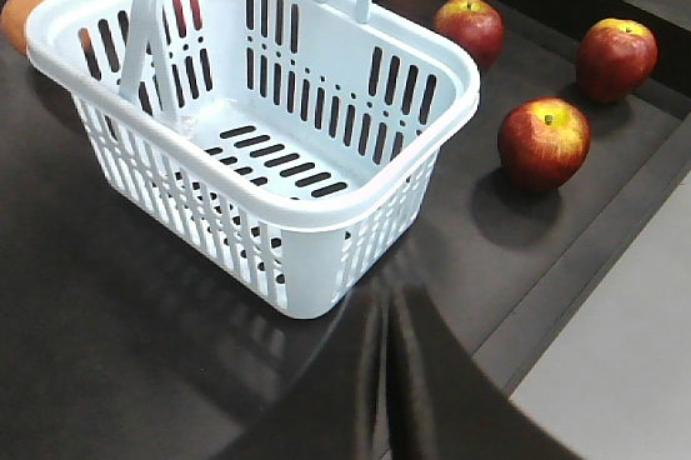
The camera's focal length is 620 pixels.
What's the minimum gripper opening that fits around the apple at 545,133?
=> Approx. 7.4 cm.
